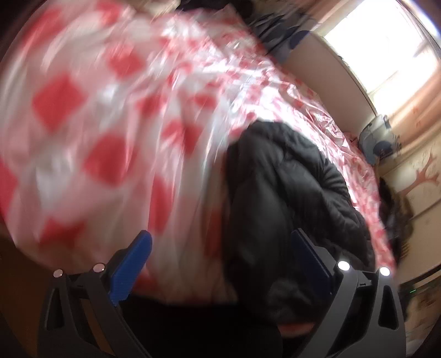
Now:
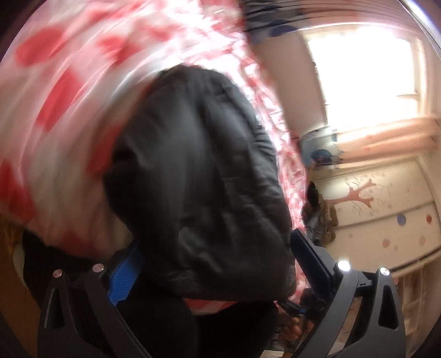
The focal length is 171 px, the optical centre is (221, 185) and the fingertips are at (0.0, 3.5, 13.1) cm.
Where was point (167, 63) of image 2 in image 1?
[226, 127]
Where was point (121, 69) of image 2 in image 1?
[197, 160]
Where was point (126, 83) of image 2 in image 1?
[207, 170]
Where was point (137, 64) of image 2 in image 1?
[207, 146]
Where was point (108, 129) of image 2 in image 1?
[210, 215]
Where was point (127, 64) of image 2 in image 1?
[199, 152]
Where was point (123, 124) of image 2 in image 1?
[220, 209]
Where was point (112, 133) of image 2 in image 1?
[214, 218]
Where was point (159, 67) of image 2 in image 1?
[222, 135]
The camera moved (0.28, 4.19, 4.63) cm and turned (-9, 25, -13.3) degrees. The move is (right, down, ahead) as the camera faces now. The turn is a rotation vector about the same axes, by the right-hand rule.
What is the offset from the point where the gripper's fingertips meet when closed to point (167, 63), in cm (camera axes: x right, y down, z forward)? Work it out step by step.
In image 1: (226, 127)
Lens distortion: too large to triangulate
Estimated depth ≈ 20.3 cm
Right of the camera ≈ -8.3 cm
Down from the camera ≈ -18.7 cm
Offset = (right, down, depth) - fingertips = (-8.3, -18.7, 20.3) - (0.0, 3.5, 13.1) = (-8.3, -22.2, 7.2) cm
If I closed now, would that point be between the fingertips? no
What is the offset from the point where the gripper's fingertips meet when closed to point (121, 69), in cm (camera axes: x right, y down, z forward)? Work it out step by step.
In image 1: (197, 160)
Lens distortion: too large to triangulate
Estimated depth ≈ 12.7 cm
Right of the camera ≈ -10.6 cm
Down from the camera ≈ -12.3 cm
Offset = (right, down, depth) - fingertips = (-10.6, -12.3, 12.7) - (0.0, 3.5, 13.1) = (-10.6, -15.8, -0.4) cm
If I closed now, would that point be between the fingertips? no
